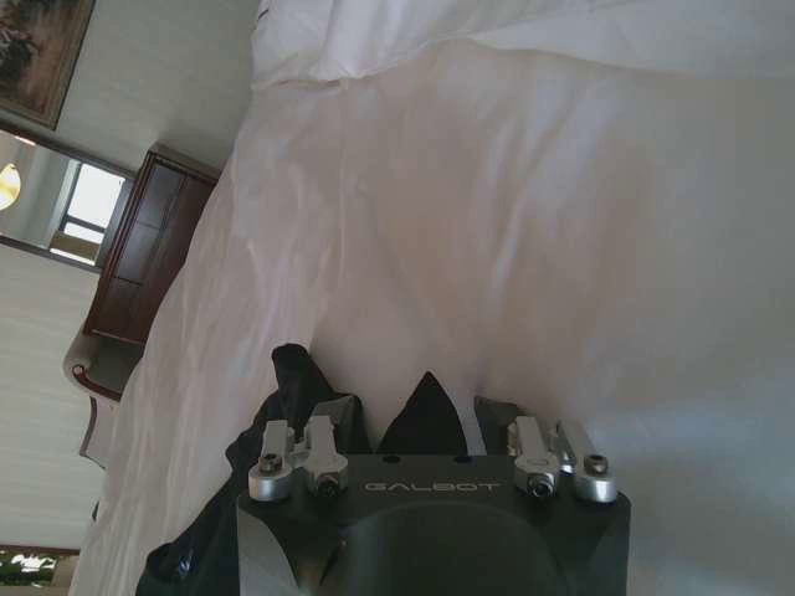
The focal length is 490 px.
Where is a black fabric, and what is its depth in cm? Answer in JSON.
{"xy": [194, 565], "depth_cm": 40.4}
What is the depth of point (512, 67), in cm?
24.6
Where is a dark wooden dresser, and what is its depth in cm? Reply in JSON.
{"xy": [172, 189], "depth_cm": 269.0}
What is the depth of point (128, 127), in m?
2.910
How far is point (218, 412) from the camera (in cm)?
50.6
